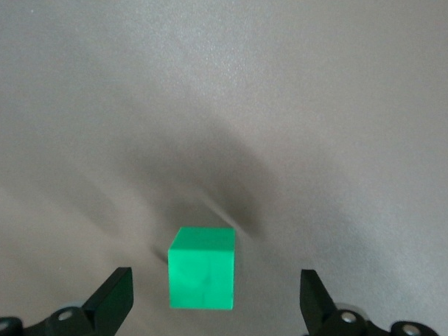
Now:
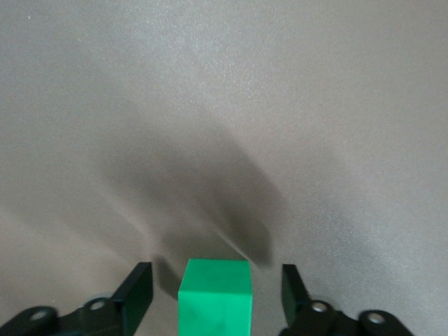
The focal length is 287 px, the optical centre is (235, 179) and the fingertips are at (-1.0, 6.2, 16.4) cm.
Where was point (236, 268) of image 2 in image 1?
[222, 233]
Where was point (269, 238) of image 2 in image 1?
[261, 215]
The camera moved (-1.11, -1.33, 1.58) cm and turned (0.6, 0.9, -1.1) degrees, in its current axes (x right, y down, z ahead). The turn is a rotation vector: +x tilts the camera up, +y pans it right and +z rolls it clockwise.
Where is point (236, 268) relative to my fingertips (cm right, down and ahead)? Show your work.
In image 1: (222, 233)
Lens distortion: small
Corrected for the turn = (222, 233) rotated by (-0.6, -0.9, 1.1) degrees = (216, 236)
Parallax in y = 236 - 268 = -32 px
Pixels from centre = 236 - 179 = 57 px
Depth = (focal length × move down - pixels from centre × move ahead) / parallax = (287 × (-1.33) - 57 × 1.58) / (-32) = (-381.71 - 90.06) / (-32) = -471.77 / (-32) = 14.7 cm
Right of the camera = (x - centre x) × depth / focal length = (236 - 235) × 14.7 / 287 = 0.1 cm
Down from the camera = (y - centre y) × depth / focal length = (268 - 179) × 14.7 / 287 = 4.6 cm
From the fingertips = (right, down, depth) - fingertips = (0.1, 4.6, 14.7) - (-1.0, 6.2, 16.4) = (1.1, -1.6, -1.7) cm
Between the fingers? maybe
